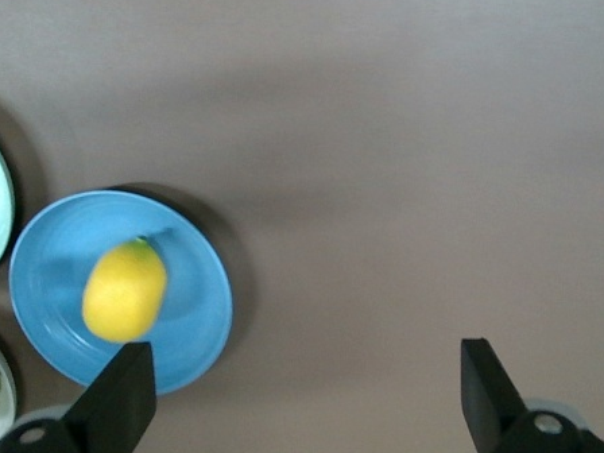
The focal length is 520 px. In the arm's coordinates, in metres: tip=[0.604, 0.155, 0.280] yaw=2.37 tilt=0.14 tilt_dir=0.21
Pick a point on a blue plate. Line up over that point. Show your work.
Blue plate: at (59, 248)
Spot straight below the gripper: (352, 151)
Offset right in the image ≈ -0.259 m
Offset up in the image ≈ -0.086 m
Image right, in the arm's axes = (cos(yaw), sin(yaw)) = (cos(2.37), sin(2.37)) = (-0.717, 0.697)
Image up, in the arm's axes = (-sin(yaw), cos(yaw)) = (-0.697, -0.717)
Move = offset right * image right + offset up * image up = -0.259 * (-0.717, 0.697) + (-0.086) * (-0.697, -0.717) = (0.246, -0.119) m
Target = tip + move = (0.604, 0.155) + (0.246, -0.119) = (0.850, 0.036) m
Length of the move = sqrt(0.246^2 + (-0.119)^2) = 0.273 m
Lined up before moving (within 0.02 m)? 0.273 >= 0.02, so no
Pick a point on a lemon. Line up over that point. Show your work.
Lemon: at (126, 289)
Spot straight below the gripper: (352, 151)
Offset right in the image ≈ -0.176 m
Offset up in the image ≈ -0.099 m
Image right, in the arm's axes = (cos(yaw), sin(yaw)) = (cos(2.37), sin(2.37)) = (-0.717, 0.697)
Image up, in the arm's axes = (-sin(yaw), cos(yaw)) = (-0.697, -0.717)
Move = offset right * image right + offset up * image up = -0.176 * (-0.717, 0.697) + (-0.099) * (-0.697, -0.717) = (0.195, -0.052) m
Target = tip + move = (0.604, 0.155) + (0.195, -0.052) = (0.799, 0.103) m
Length of the move = sqrt(0.195^2 + (-0.052)^2) = 0.202 m
Lined up before moving (within 0.02 m)? 0.202 >= 0.02, so no
